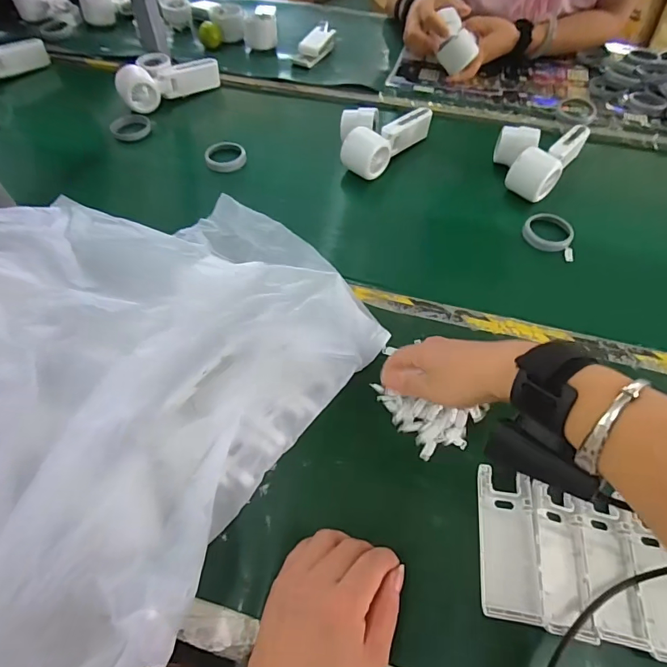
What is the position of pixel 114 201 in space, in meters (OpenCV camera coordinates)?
(-0.612, -0.370, 1.214)

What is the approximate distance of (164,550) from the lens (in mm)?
298

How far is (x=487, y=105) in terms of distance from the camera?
2.386 ft

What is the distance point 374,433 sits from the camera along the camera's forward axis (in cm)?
38.4

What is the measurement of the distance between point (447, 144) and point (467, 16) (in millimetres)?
263

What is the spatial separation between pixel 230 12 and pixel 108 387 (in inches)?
32.13

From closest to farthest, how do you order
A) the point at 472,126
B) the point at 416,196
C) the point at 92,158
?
the point at 416,196, the point at 472,126, the point at 92,158

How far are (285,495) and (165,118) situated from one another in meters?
0.701

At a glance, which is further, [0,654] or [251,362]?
[251,362]

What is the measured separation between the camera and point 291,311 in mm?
399

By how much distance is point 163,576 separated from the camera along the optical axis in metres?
0.279

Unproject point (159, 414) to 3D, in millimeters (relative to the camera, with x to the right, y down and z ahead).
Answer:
(-145, 67, 362)

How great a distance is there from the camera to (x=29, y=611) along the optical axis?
0.255 metres

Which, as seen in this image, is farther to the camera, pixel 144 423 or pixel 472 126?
pixel 472 126

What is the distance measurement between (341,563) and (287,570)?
0.135 feet

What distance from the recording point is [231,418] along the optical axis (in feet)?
1.193

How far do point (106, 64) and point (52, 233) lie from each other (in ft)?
2.012

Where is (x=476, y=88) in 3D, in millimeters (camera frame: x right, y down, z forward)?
(250, -429, 761)

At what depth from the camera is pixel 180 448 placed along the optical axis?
1.141ft

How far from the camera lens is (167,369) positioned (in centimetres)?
37.7

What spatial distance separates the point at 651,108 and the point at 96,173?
1.236m

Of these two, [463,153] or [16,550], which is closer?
[16,550]

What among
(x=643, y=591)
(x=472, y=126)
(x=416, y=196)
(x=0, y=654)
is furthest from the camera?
(x=472, y=126)
